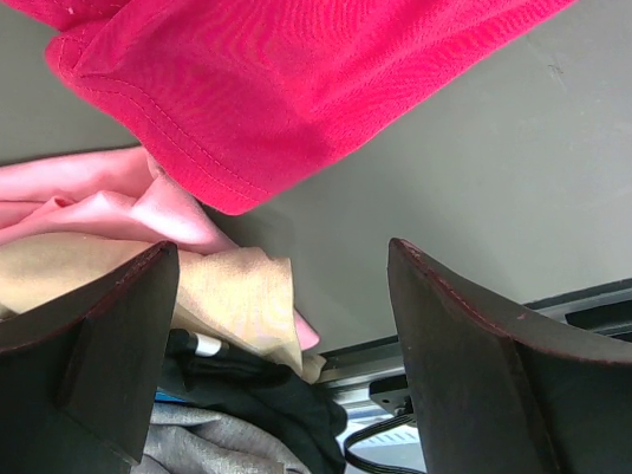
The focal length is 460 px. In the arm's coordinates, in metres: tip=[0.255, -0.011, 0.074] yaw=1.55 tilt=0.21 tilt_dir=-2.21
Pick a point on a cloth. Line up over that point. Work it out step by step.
Cloth: at (236, 383)
Where the gripper would land: (302, 159)
Offset right in the picture ≈ -0.025 m
Offset up in the picture ≈ -0.110 m
Picture right, in the arm's axes = (cos(yaw), sin(yaw)) = (cos(1.55), sin(1.55)) = (0.021, 1.000)
Picture up, in the arm's axes = (-sin(yaw), cos(yaw)) = (-1.000, 0.021)
Move = offset right × picture right + offset up × picture up = -0.025 × (0.021, 1.000) + (-0.110) × (-1.000, 0.021) = (0.109, -0.027) m
New position = tip + move = (0.255, -0.011) + (0.109, -0.027) = (0.364, -0.038) m
Distance to move = √(0.109² + (-0.027)²) = 0.112 m
Already lined up (within 0.02 m)? 0.112 ≥ 0.02, so no
